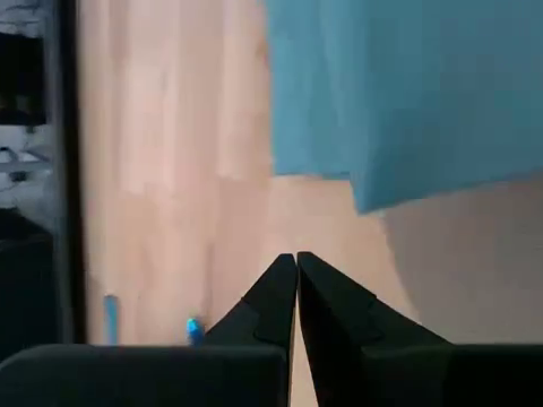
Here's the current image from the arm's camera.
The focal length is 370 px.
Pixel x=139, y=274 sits 30.6cm from the camera.
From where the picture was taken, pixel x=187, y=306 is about 26.8cm away.
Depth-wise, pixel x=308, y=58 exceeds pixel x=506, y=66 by 5.0cm.
